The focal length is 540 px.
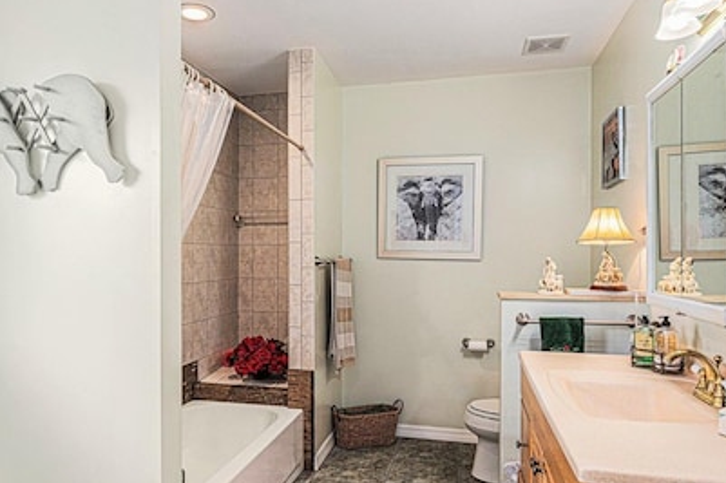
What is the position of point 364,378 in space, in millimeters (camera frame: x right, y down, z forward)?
(4, 997, 3940)

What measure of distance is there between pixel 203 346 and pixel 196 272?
0.51m

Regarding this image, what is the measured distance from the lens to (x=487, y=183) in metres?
3.77

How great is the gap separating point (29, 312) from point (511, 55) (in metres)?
2.92

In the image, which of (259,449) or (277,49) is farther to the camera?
(277,49)

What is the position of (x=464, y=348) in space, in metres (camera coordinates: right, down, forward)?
(0.69, 0.74, 3.79)

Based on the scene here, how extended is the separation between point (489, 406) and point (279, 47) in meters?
2.43

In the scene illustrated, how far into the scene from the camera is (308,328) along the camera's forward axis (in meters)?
3.19

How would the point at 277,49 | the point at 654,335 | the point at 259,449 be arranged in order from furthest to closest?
1. the point at 277,49
2. the point at 259,449
3. the point at 654,335

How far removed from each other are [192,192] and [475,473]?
7.38 ft

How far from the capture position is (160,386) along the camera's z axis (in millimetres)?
1593

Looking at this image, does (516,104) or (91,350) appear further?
(516,104)

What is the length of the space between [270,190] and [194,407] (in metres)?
1.64

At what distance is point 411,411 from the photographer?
387 centimetres

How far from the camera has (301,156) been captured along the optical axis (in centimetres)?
324

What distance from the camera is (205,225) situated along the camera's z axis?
11.8 ft

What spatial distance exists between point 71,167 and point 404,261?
8.47 feet

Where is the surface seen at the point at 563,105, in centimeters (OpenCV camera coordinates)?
(131, -89, 367)

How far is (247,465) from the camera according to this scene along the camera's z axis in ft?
7.72

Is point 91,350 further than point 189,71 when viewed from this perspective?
No

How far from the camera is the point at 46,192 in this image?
1.67 meters

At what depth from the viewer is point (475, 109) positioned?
379 centimetres

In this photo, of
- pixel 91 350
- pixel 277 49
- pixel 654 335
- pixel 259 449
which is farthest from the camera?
pixel 277 49
